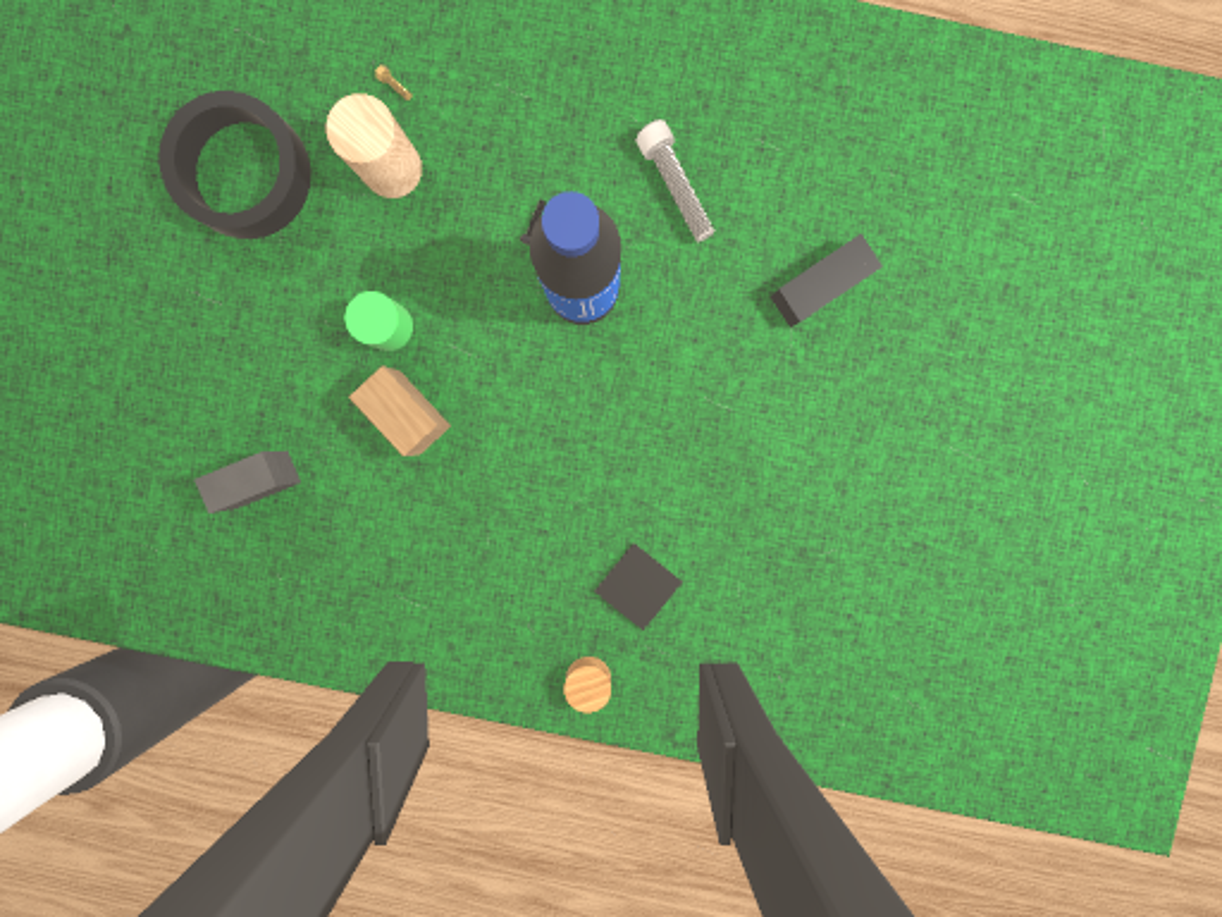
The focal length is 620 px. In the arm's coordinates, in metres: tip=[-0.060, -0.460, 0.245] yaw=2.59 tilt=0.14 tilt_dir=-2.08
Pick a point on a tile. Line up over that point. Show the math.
Tile: pixel (638, 586)
Spot straight below the gripper: (594, 520)
Offset right in the image: about 0.034 m
Offset up in the image: about -0.050 m
Image right, in the arm's axes = (cos(yaw), sin(yaw)) = (cos(2.59), sin(2.59)) = (-0.852, 0.524)
Image up, in the arm's axes = (-sin(yaw), cos(yaw)) = (-0.524, -0.852)
Move = offset right * image right + offset up * image up = 0.034 * (-0.852, 0.524) + (-0.050) * (-0.524, -0.852) = (-0.003, 0.060) m
Target = tip + move = (-0.060, -0.460) + (-0.003, 0.060) = (-0.063, -0.400) m
Distance to move = sqrt((-0.003)^2 + 0.060^2) = 0.060 m
Lined up before the move (within 0.02 m)? 0.060 >= 0.02, so no
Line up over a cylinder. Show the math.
Cylinder: pixel (588, 684)
Spot straight below the gripper: (594, 520)
Offset right in the image: about -0.003 m
Offset up in the image: about -0.121 m
Image right, in the arm's axes = (cos(yaw), sin(yaw)) = (cos(2.59), sin(2.59)) = (-0.852, 0.524)
Image up, in the arm's axes = (-sin(yaw), cos(yaw)) = (-0.524, -0.852)
Move = offset right * image right + offset up * image up = -0.003 * (-0.852, 0.524) + (-0.121) * (-0.524, -0.852) = (0.066, 0.102) m
Target = tip + move = (-0.060, -0.460) + (0.066, 0.102) = (0.006, -0.358) m
Distance to move = sqrt(0.066^2 + 0.102^2) = 0.121 m
Lined up before the move (within 0.02 m)? 0.121 >= 0.02, so no
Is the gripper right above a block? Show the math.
Block: pixel (399, 411)
Spot straight below the gripper: (594, 520)
Offset right in the image: about -0.137 m
Offset up in the image: about 0.083 m
Image right, in the arm's axes = (cos(yaw), sin(yaw)) = (cos(2.59), sin(2.59)) = (-0.852, 0.524)
Image up, in the arm's axes = (-sin(yaw), cos(yaw)) = (-0.524, -0.852)
Move = offset right * image right + offset up * image up = -0.137 * (-0.852, 0.524) + 0.083 * (-0.524, -0.852) = (0.073, -0.143) m
Target = tip + move = (-0.060, -0.460) + (0.073, -0.143) = (0.013, -0.603) m
Distance to move = sqrt(0.073^2 + (-0.143)^2) = 0.161 m
Lined up (within 0.02 m)? 0.161 >= 0.02, so no
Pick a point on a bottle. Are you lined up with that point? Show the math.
Bottle: pixel (576, 261)
Spot straight below the gripper: (594, 520)
Offset right in the image: about -0.008 m
Offset up in the image: about 0.163 m
Image right, in the arm's axes = (cos(yaw), sin(yaw)) = (cos(2.59), sin(2.59)) = (-0.852, 0.524)
Image up, in the arm's axes = (-sin(yaw), cos(yaw)) = (-0.524, -0.852)
Move = offset right * image right + offset up * image up = -0.008 * (-0.852, 0.524) + 0.163 * (-0.524, -0.852) = (-0.079, -0.143) m
Target = tip + move = (-0.060, -0.460) + (-0.079, -0.143) = (-0.139, -0.603) m
Distance to move = sqrt((-0.079)^2 + (-0.143)^2) = 0.163 m
Lined up (within 0.02 m)? 0.163 >= 0.02, so no
